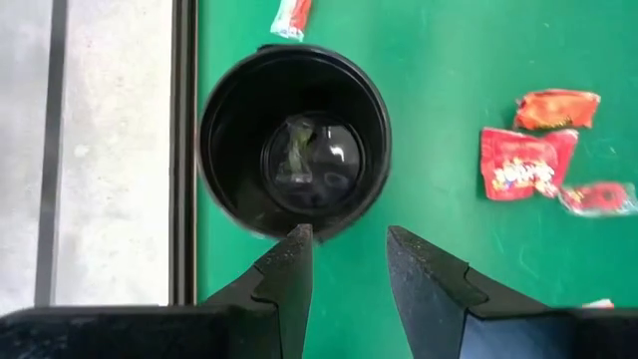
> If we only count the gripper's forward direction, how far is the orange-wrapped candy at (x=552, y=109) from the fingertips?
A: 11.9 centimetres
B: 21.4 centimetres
B
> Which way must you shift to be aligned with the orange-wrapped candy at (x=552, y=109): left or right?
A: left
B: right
B
